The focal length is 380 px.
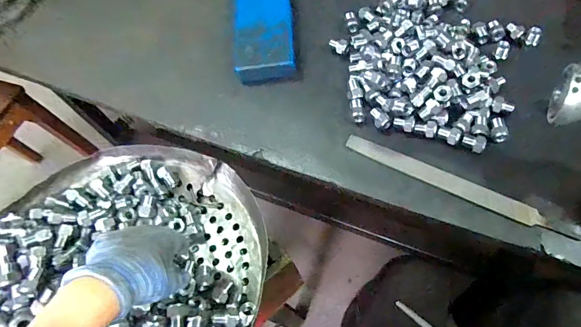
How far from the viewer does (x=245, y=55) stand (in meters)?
0.588

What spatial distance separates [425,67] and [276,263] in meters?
0.336

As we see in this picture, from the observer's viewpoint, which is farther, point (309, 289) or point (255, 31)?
point (309, 289)

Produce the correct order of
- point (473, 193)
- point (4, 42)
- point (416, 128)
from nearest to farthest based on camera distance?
point (473, 193)
point (416, 128)
point (4, 42)

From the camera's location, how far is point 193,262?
0.524 meters

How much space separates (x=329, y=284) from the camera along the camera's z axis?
1.002 metres

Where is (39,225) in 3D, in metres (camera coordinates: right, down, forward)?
(-0.308, 0.079, 0.522)

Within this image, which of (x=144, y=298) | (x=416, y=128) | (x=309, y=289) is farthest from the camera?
(x=309, y=289)

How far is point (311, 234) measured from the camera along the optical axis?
43.74 inches

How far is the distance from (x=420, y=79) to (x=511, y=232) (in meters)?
0.232

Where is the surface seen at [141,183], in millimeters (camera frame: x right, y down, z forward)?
(-206, 29, 573)

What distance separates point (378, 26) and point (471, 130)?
9.13 inches

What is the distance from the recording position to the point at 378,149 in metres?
0.492

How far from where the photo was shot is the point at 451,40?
506 mm

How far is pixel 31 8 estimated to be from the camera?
0.757 m

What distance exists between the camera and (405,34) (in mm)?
550

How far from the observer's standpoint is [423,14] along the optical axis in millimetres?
595

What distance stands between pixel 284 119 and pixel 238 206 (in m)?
0.141

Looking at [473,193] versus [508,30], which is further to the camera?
[508,30]

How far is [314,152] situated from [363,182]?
0.081 metres

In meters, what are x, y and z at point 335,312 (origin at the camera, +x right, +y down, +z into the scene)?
(0.124, 0.397, 0.988)

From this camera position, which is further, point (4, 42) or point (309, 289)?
point (309, 289)

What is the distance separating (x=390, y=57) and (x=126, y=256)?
41.1cm
